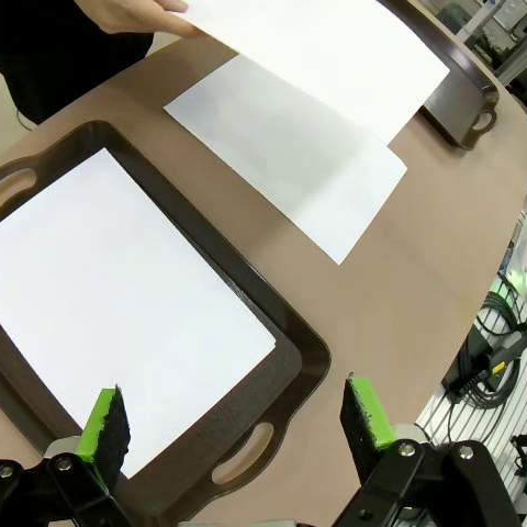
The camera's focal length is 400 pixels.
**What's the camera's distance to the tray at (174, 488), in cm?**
Depth: 37.3cm.

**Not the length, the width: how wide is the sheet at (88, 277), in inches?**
Roughly 8.4in.

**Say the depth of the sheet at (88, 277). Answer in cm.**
Roughly 40.2cm.

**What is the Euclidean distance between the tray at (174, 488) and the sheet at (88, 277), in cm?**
Roughly 24.0cm.

